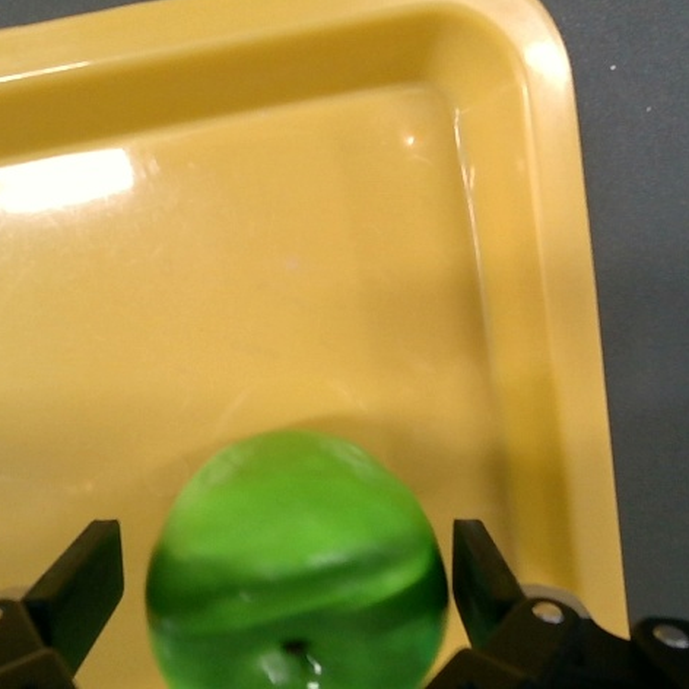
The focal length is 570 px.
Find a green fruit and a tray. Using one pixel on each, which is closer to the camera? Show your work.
Green fruit: at (295, 575), depth ≈ 12.4 cm
Tray: at (158, 232), depth ≈ 17.9 cm
Comparison: 12.4 < 17.9
Closer to the camera: green fruit
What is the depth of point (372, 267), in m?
0.18
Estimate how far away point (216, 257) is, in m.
0.18
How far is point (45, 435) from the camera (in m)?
0.19
